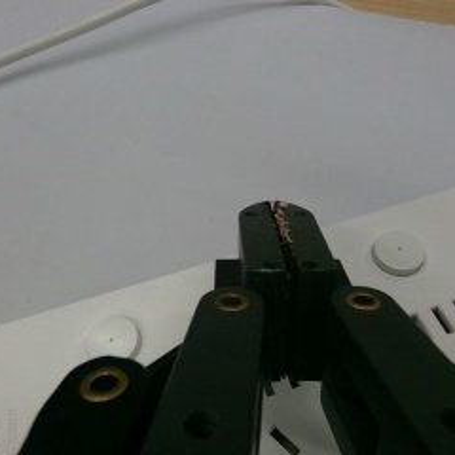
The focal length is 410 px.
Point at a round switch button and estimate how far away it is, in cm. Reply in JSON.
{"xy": [399, 253], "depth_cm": 11.8}
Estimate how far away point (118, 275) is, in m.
0.161
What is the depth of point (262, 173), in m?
0.189
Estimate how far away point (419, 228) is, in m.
0.125
